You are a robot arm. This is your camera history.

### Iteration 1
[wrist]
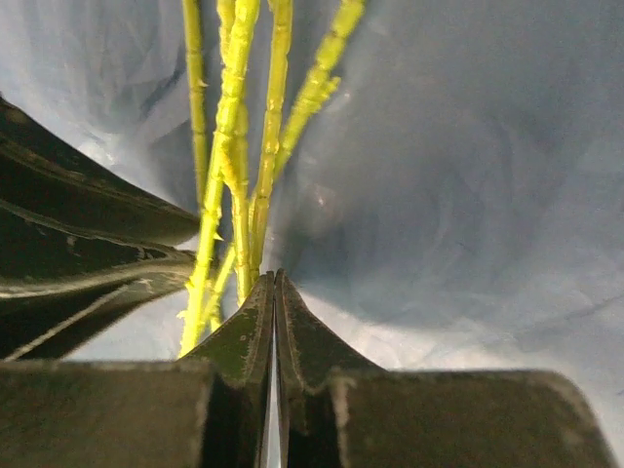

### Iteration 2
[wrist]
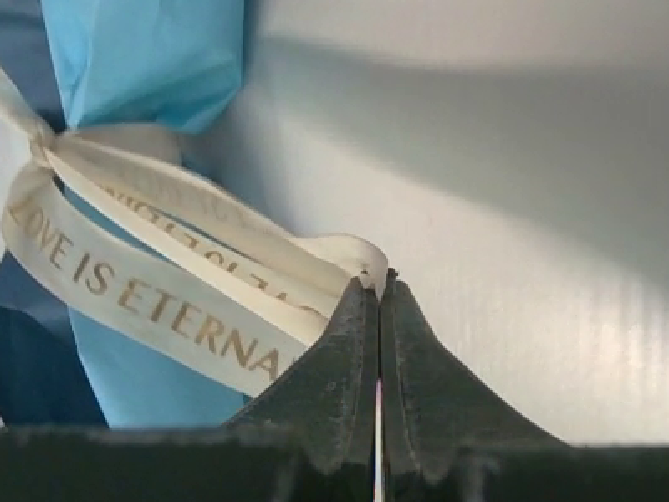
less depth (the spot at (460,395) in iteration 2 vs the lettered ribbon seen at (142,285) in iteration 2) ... the spot at (460,395) in iteration 2
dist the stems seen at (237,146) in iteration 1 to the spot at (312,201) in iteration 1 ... 3 cm
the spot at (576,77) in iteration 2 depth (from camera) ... 13 cm
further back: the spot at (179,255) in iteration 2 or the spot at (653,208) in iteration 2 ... the spot at (179,255) in iteration 2
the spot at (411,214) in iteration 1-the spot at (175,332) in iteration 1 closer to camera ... the spot at (411,214) in iteration 1
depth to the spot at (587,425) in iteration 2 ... 15 cm
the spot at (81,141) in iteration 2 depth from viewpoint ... 22 cm
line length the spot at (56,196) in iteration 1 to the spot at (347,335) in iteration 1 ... 10 cm
